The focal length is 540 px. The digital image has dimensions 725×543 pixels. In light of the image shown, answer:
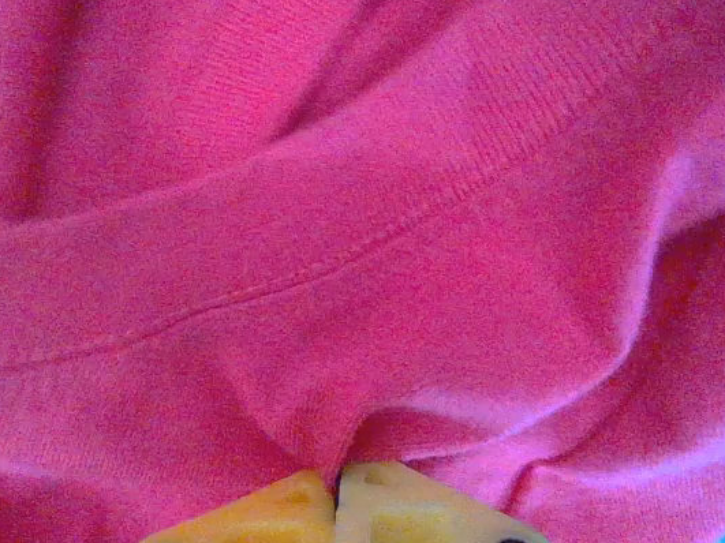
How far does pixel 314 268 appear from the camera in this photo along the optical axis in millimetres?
79

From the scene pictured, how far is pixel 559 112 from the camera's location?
0.07 meters

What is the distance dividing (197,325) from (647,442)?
0.244ft

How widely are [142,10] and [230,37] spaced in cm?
1.5

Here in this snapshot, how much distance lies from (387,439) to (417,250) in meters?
0.03

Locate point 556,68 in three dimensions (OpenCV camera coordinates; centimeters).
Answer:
(2.6, -2.7, 7.3)

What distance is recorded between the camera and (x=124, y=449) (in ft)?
0.28

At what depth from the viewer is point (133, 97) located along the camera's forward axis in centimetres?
8.6

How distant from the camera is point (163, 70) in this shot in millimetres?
85

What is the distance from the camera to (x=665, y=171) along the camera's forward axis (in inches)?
2.96

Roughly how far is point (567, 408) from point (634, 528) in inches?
1.20

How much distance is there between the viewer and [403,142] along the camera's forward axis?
3.06 inches

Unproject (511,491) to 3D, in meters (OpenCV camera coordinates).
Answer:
(0.027, 0.040, 0.098)

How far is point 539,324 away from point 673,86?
0.04 m

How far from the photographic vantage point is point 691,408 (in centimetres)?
8.5

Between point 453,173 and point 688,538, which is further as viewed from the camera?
point 688,538

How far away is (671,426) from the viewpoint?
0.285 feet

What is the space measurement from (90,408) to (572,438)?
0.263 ft

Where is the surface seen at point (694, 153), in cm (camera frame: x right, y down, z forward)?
(4.4, -1.6, 7.5)
